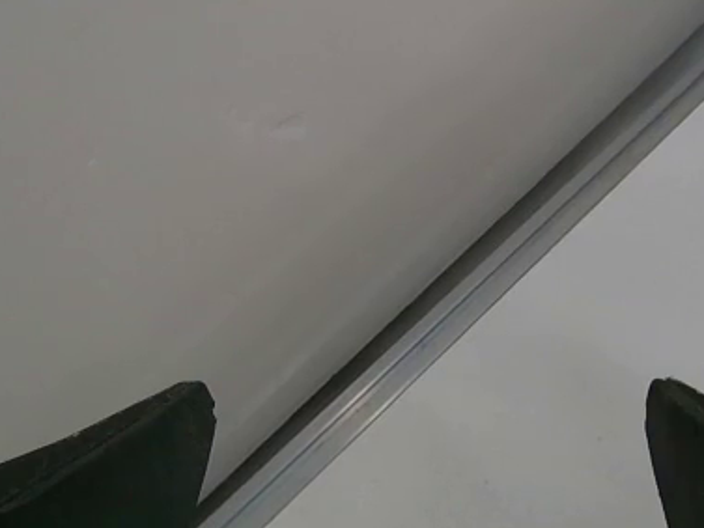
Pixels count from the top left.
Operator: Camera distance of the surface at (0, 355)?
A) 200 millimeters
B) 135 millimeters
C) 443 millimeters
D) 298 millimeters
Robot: D
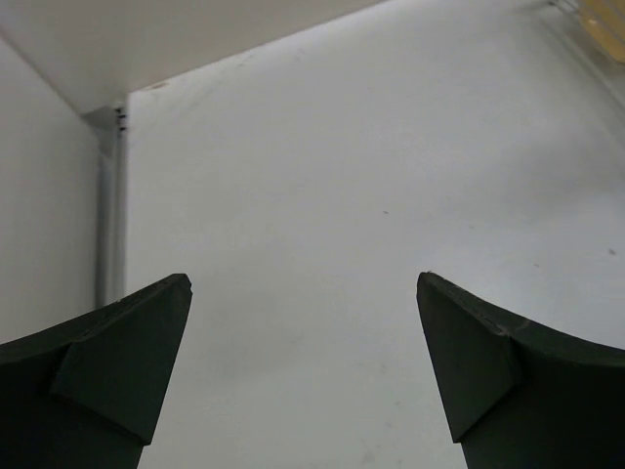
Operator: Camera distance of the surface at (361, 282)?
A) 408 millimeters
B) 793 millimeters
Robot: A
